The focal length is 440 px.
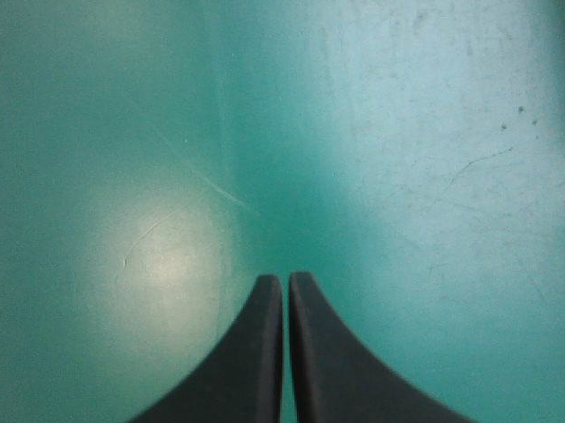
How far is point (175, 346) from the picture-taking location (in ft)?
0.925

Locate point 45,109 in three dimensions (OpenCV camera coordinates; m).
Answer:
(-0.148, -0.064, 0.275)

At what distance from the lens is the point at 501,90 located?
0.256 metres

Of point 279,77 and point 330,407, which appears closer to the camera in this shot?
point 330,407

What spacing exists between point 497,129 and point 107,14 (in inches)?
9.59

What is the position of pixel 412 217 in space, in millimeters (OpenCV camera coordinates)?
(78, 3, 267)

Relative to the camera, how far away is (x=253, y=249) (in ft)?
0.904

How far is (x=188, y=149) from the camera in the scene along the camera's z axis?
0.273 meters

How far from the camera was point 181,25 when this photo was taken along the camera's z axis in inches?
10.45

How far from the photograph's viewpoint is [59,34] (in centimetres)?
27.1

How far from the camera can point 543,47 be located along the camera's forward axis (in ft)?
0.824

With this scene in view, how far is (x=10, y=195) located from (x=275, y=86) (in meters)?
0.181

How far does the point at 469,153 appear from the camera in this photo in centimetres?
26.2

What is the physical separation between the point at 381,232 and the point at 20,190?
0.744 ft

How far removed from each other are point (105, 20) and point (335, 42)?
0.465 feet

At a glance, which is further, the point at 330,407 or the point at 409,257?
the point at 409,257

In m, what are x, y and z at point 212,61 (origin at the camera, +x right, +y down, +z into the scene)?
(-0.042, -0.092, 0.267)

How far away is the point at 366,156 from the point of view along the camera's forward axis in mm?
266

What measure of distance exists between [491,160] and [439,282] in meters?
0.078

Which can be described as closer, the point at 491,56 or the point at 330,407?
the point at 330,407

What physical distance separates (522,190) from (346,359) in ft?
0.747
